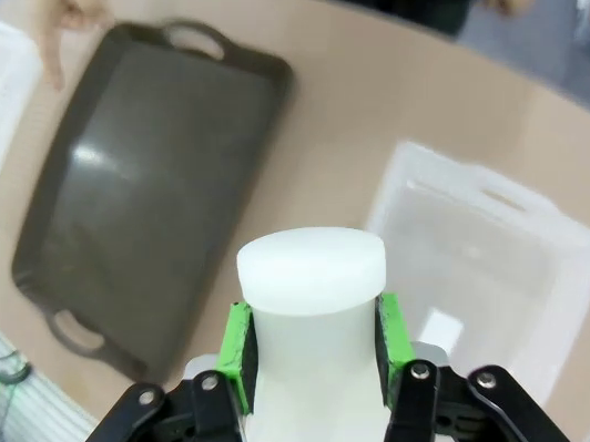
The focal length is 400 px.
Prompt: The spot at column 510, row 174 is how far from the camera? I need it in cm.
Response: Around 38.0 centimetres.

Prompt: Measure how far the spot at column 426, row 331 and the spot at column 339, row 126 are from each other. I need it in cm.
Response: Around 23.2 centimetres.

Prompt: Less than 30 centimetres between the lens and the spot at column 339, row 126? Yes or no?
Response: No.

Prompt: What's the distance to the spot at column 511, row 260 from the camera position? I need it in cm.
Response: Around 37.2 centimetres.

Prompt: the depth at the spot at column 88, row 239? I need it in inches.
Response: Around 18.2 inches.

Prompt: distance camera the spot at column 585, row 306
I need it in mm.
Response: Around 287 millimetres.

